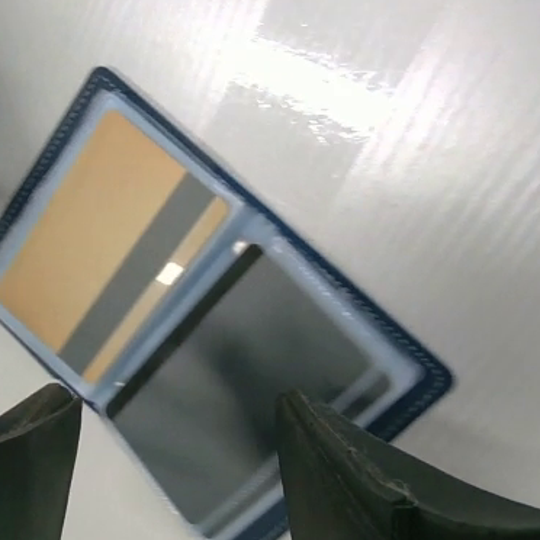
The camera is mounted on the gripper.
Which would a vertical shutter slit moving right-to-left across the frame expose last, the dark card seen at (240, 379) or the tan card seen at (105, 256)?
the tan card
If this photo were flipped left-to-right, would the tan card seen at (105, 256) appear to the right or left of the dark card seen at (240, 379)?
right
